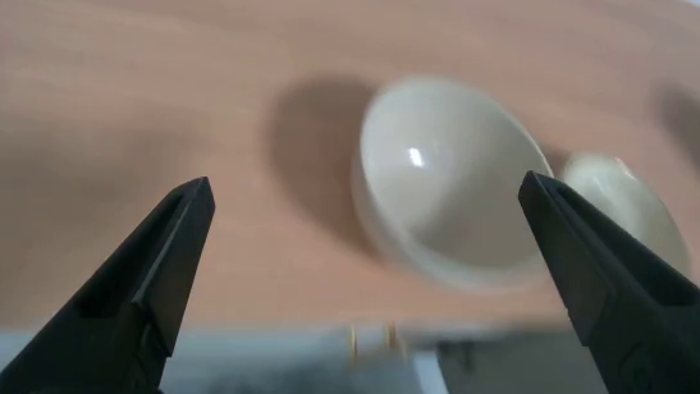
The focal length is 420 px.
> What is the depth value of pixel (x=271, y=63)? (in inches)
Approx. 12.2 inches
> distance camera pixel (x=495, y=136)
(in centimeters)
Approx. 30.6 centimeters
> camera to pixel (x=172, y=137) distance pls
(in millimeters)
Approx. 269 millimeters
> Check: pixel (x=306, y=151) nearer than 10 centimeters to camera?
No
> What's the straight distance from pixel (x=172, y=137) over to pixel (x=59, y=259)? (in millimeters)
Approx. 97 millimeters
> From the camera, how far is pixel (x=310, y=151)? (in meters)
Approx. 0.304 meters
